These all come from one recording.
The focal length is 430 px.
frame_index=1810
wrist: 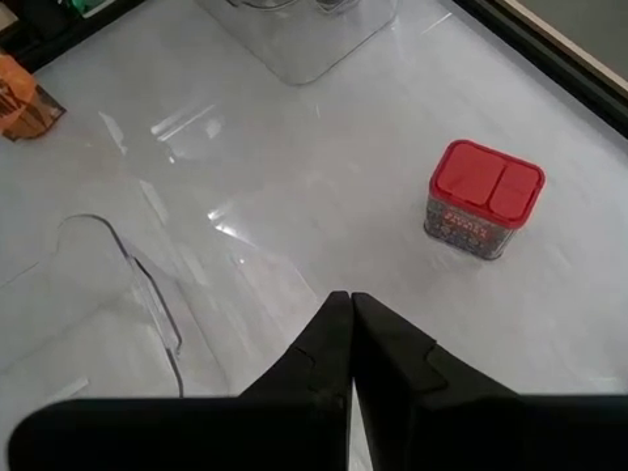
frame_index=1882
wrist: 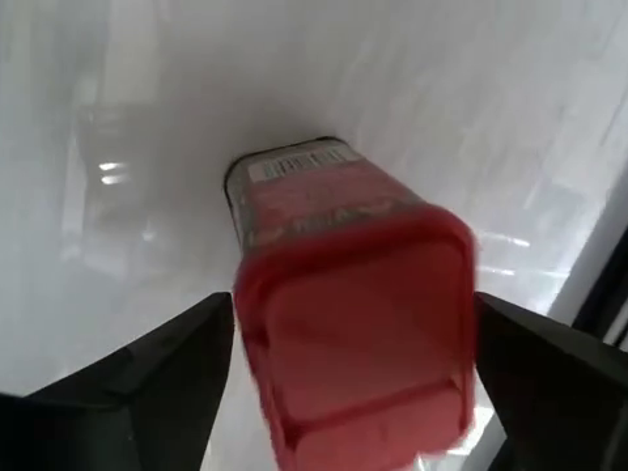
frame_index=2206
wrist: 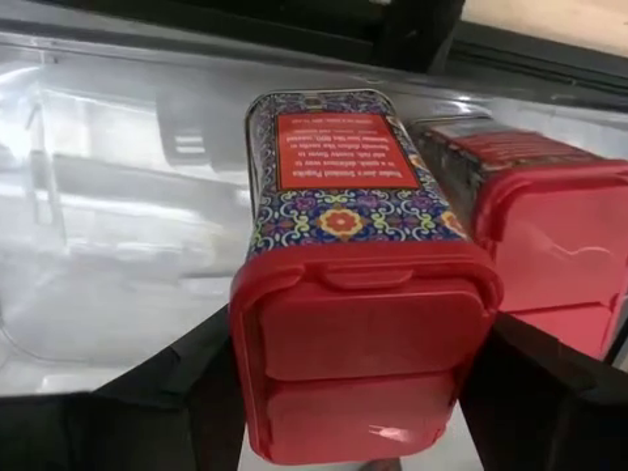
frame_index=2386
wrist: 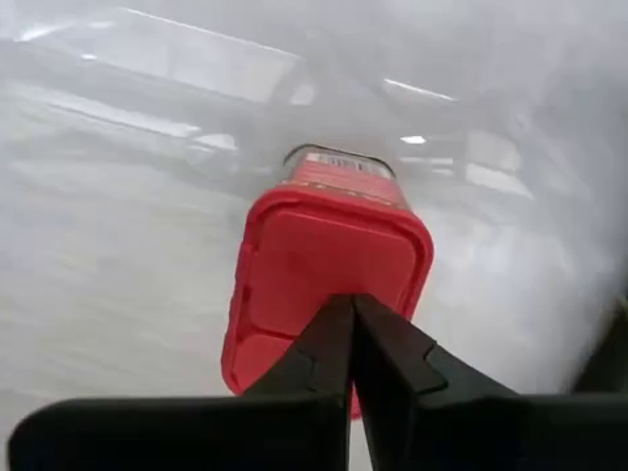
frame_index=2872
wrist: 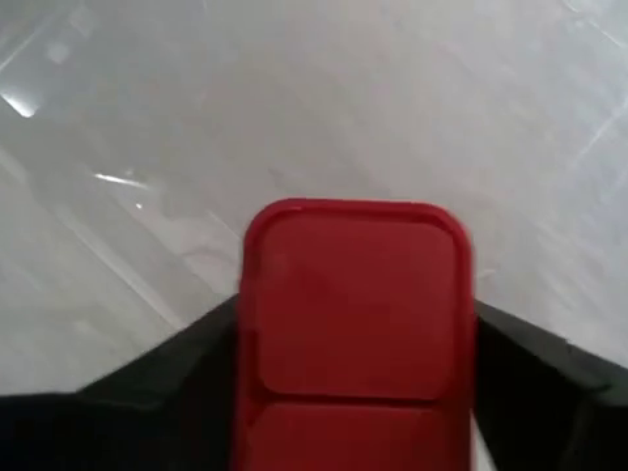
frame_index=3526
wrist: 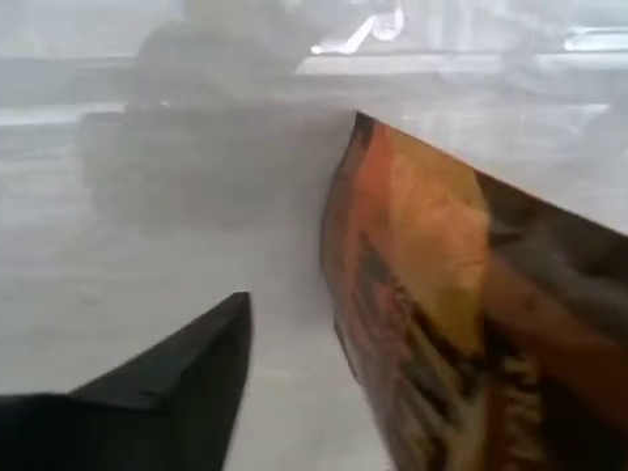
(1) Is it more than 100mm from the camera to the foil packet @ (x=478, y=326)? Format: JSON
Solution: {"result": false}
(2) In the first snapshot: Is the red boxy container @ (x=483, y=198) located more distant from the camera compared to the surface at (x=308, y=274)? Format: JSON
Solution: {"result": false}
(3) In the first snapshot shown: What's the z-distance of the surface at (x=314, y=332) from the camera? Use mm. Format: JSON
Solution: {"result_mm": 79}
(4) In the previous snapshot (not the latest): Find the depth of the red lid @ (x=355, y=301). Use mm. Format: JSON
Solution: {"result_mm": 86}
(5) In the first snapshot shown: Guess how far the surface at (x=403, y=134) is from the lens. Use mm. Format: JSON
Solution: {"result_mm": 396}
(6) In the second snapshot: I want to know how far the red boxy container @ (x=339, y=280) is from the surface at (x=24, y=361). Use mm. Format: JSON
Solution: {"result_mm": 147}
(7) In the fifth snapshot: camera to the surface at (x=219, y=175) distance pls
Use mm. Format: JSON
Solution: {"result_mm": 175}
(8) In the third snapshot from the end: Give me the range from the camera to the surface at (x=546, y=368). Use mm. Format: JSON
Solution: {"result_mm": 205}
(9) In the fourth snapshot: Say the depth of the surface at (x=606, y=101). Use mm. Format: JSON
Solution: {"result_mm": 163}
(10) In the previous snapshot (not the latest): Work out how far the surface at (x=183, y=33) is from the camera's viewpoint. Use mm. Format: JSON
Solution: {"result_mm": 184}
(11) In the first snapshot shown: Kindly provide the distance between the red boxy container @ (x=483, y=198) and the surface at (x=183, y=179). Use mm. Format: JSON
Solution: {"result_mm": 283}
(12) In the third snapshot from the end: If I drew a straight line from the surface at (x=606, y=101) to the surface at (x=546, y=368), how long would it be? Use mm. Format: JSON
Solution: {"result_mm": 124}
